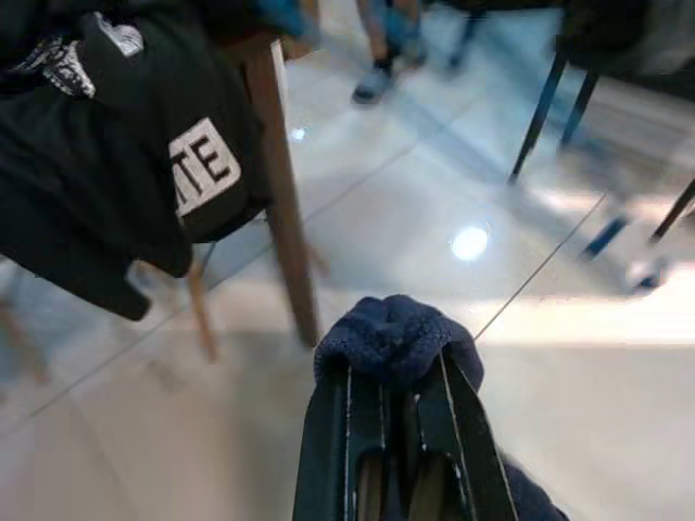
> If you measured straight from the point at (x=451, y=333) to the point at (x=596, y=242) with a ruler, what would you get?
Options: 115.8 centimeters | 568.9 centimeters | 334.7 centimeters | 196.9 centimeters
115.8 centimeters
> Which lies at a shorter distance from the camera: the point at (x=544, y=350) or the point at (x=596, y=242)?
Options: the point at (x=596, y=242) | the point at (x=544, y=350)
the point at (x=544, y=350)
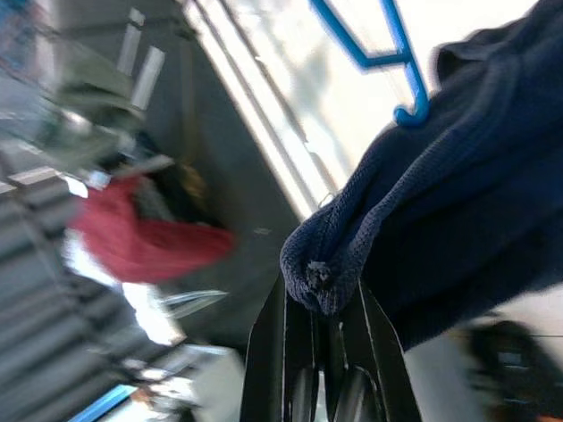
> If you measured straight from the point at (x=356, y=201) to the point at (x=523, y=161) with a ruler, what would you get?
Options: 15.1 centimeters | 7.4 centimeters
7.4 centimeters
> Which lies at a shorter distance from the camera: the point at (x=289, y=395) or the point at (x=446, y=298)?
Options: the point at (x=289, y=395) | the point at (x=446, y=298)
the point at (x=289, y=395)
